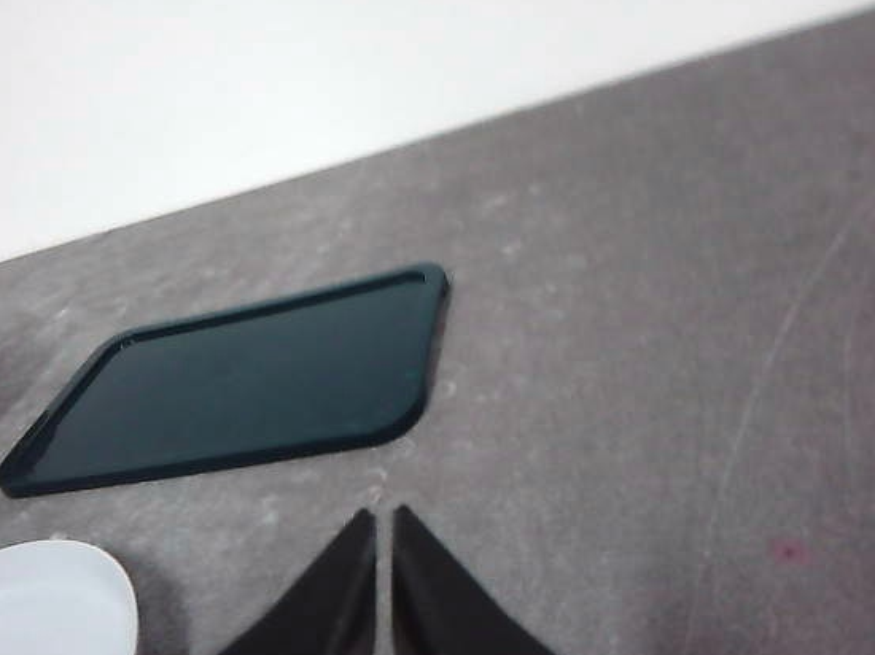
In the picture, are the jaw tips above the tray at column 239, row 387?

no

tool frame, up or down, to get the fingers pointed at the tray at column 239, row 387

down

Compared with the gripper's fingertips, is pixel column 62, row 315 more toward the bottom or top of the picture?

top

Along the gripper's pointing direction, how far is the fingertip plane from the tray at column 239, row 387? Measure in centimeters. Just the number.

28.3

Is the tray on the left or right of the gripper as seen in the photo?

left

